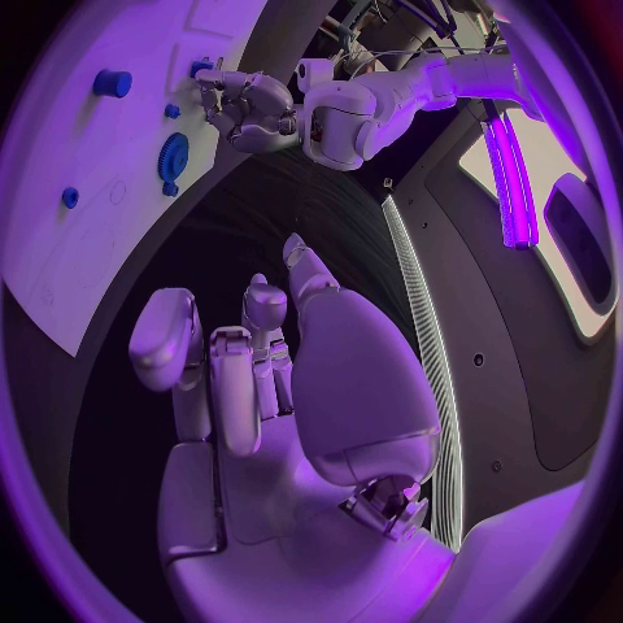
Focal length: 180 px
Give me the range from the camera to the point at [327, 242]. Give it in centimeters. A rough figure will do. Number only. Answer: 120
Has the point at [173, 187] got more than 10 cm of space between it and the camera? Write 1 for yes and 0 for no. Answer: 1
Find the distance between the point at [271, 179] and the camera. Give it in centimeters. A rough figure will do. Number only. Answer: 114
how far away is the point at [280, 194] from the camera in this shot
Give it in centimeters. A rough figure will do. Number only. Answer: 112
